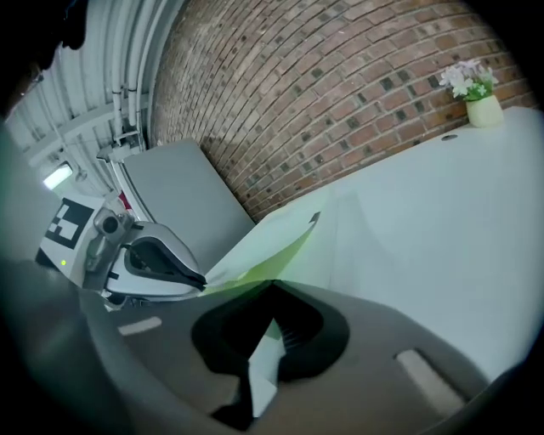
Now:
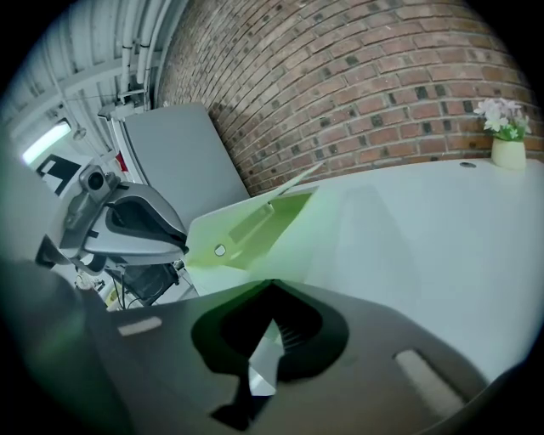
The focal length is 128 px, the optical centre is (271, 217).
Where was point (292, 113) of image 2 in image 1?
[275, 134]
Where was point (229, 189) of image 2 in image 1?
[230, 216]
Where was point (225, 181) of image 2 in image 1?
[225, 208]
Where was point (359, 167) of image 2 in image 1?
[347, 170]
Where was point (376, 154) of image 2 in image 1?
[360, 154]
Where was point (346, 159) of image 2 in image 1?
[333, 165]
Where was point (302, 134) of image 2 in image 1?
[288, 152]
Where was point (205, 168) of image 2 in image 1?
[204, 199]
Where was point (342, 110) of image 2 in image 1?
[318, 121]
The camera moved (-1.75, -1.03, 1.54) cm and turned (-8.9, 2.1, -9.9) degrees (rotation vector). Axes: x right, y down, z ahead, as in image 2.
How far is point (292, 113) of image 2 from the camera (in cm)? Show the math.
In image 1: (275, 134)
Lens distortion: too large to triangulate
Estimated depth ≈ 45.8 cm
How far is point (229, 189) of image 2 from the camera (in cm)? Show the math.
In image 1: (230, 216)
Lens distortion: small
Corrected for the turn = (230, 216) rotated by (8.9, -2.1, 9.9) degrees = (227, 188)
Disparity in x = 227 − 229 = -2 px, too small to triangulate
Estimated depth ≈ 75.2 cm
